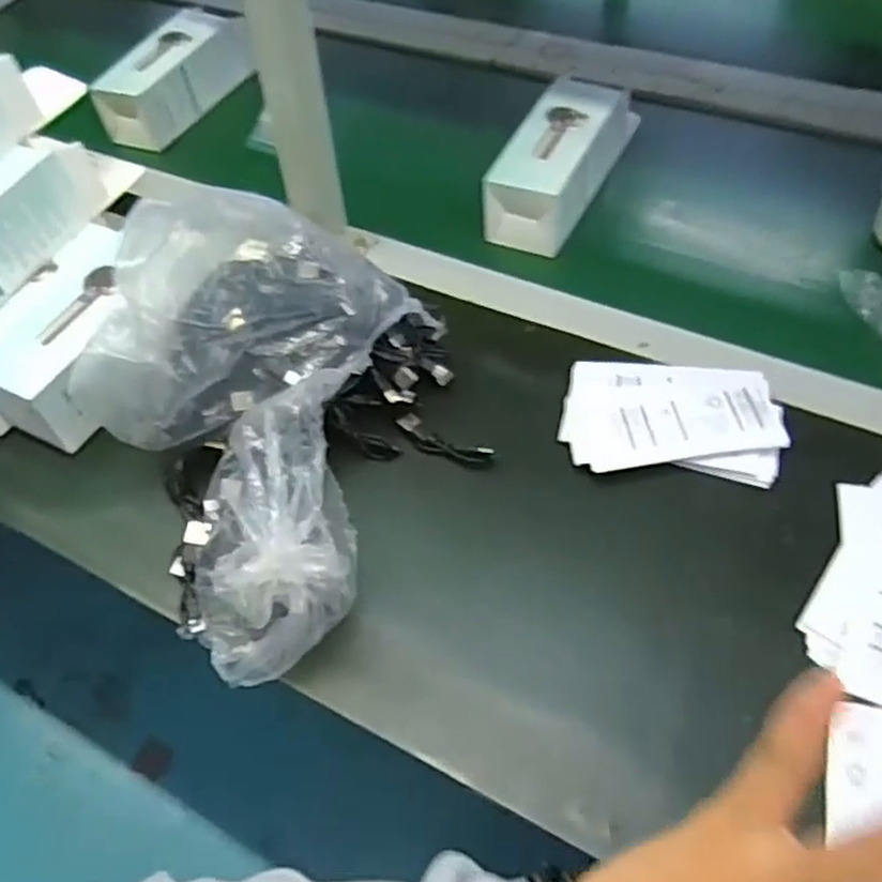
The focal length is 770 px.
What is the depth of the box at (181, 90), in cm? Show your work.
Opposite edges: (107, 135), (243, 18)
Real span ≈ 18.4 cm
Span in the image = √((243 − 107)² + (135 − 18)²) = 179 px
Distance = focal length × real span / span in the image = 770 × 18.4 / 179 = 79.2 cm
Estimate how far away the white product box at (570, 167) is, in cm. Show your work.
Opposite edges: (604, 85), (501, 246)
Real span ≈ 16.3 cm
Span in the image = √((604 − 501)² + (246 − 85)²) = 191 px
Distance = focal length × real span / span in the image = 770 × 16.3 / 191 = 65.7 cm
